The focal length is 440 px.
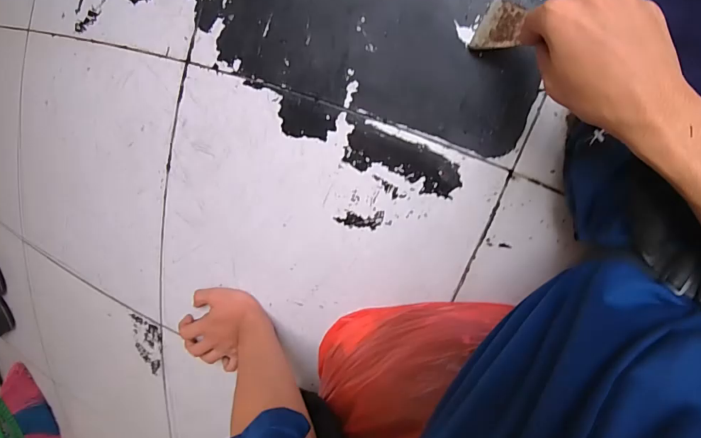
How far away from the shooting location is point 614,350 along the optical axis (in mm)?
187

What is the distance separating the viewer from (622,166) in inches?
10.39

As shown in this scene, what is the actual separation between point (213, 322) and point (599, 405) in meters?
0.506

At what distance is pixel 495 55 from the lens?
39.4 centimetres

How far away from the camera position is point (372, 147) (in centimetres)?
46.2

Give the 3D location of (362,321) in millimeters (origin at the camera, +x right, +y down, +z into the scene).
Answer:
(13, 119, 500)

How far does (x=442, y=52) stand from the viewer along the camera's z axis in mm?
408

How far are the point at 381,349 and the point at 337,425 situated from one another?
9.0 centimetres

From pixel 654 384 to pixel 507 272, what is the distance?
0.306m

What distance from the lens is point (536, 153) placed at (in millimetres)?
416

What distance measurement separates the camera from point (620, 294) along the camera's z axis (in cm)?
22.6

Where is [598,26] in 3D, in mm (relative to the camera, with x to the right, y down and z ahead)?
(123, -106, 186)

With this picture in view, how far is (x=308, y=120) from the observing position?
471 millimetres

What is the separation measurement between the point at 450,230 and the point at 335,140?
16.1 cm

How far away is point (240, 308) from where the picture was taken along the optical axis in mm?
535

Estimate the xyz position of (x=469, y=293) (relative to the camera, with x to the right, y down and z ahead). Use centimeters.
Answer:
(13.8, 8.7, 48.9)

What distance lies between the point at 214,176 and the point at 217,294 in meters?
0.154
